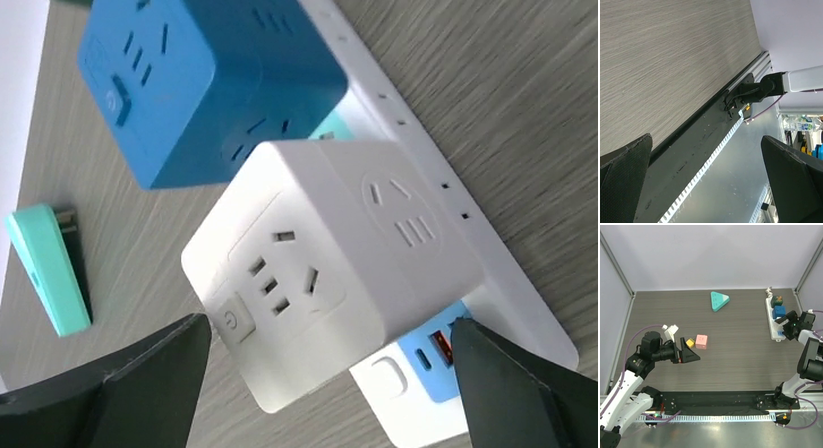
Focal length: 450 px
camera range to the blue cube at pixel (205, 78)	118 millimetres
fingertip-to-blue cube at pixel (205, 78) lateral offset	32 millimetres left
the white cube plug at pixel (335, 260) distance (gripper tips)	49 millimetres
